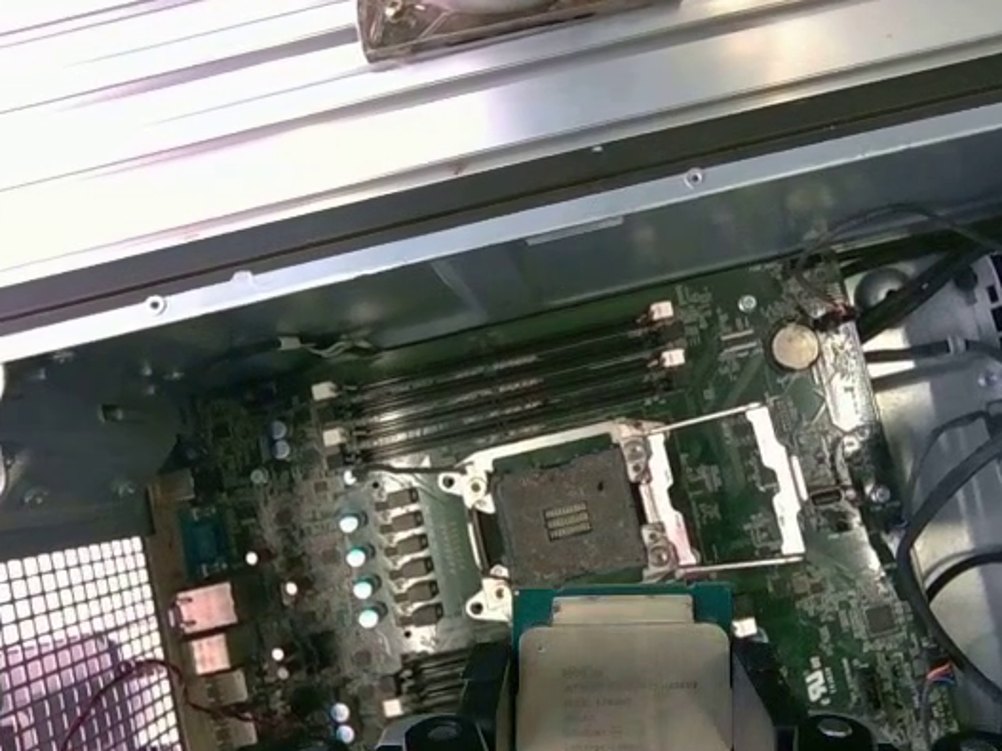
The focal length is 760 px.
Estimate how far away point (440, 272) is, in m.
0.245
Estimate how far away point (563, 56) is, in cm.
36.9
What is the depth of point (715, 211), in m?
0.230
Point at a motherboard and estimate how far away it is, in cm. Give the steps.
Location: (679, 432)
Edge pixels: (185, 649), (893, 496)
Size in the image = √((893 - 185)² + (649 - 496)²) = 724 px
Real size ≈ 30.0 cm
Distance = focal length · real size / size in the image = 760 · 30.0 / 724 = 31.5 cm
